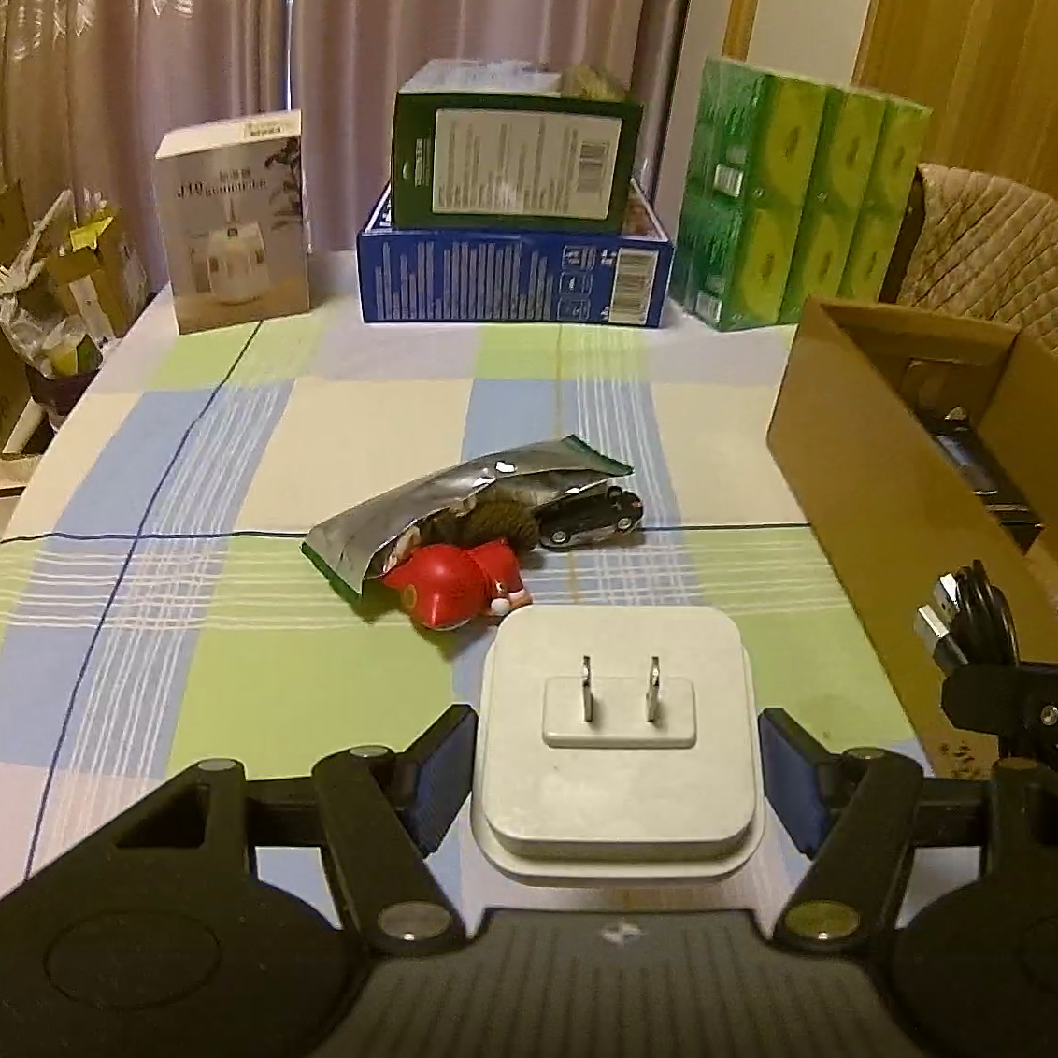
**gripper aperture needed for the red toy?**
About 4.2 centimetres, judging by the image.

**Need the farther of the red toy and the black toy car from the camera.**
I think the black toy car.

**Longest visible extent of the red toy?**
It comes to about 6.5 centimetres.

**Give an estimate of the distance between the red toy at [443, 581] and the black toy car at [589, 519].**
Close to 11.0 centimetres.

